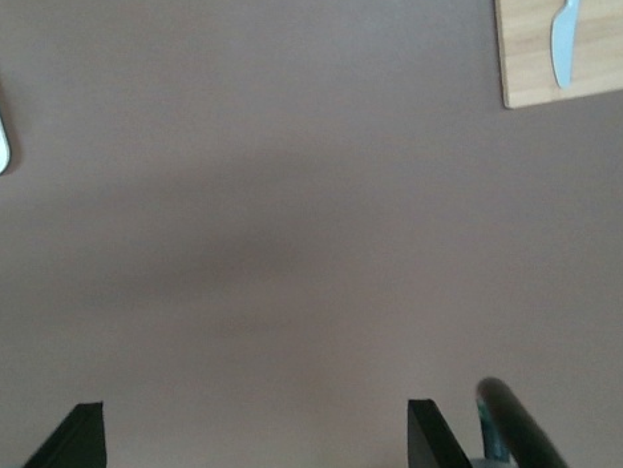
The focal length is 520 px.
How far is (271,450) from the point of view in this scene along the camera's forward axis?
70.5cm

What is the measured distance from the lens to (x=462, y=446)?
696 millimetres

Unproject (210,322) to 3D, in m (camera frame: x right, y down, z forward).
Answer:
(-0.129, 0.112, 0.652)

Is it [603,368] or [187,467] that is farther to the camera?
[187,467]

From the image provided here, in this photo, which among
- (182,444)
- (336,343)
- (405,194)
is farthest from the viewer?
(182,444)

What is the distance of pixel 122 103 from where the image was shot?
0.57 meters

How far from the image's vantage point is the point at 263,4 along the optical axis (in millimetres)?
541

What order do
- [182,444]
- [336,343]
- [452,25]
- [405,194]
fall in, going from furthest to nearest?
[182,444], [336,343], [405,194], [452,25]

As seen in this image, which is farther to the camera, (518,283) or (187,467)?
(187,467)

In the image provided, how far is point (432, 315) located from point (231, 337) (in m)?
0.25

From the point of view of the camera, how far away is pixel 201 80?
1.855ft

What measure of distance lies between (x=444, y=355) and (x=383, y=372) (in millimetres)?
80

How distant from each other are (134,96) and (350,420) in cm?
49.0

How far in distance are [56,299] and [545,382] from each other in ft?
2.07

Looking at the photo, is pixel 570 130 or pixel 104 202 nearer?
pixel 570 130

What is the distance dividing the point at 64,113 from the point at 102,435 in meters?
0.53

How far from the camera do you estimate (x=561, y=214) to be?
1.968ft

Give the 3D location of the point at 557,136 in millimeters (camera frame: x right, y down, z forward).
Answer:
(271, -108, 574)

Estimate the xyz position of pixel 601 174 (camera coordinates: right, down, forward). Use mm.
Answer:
(324, -67, 585)

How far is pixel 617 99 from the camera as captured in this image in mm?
561

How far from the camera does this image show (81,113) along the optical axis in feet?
1.90

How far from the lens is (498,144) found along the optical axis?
1.897 feet

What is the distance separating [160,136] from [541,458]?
0.55 meters
